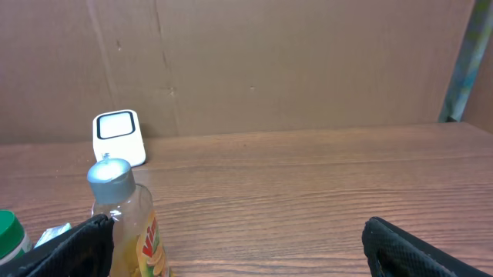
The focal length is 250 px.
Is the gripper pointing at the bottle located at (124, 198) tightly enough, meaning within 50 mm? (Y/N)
N

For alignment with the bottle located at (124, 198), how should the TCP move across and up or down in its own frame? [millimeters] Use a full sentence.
The sideways and vertical offset from the gripper's axis to the bottle located at (124, 198) is 92 mm to the left and 50 mm down.

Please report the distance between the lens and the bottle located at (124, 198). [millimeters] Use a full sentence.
By my estimate, the bottle located at (124, 198) is 189 mm from the camera.

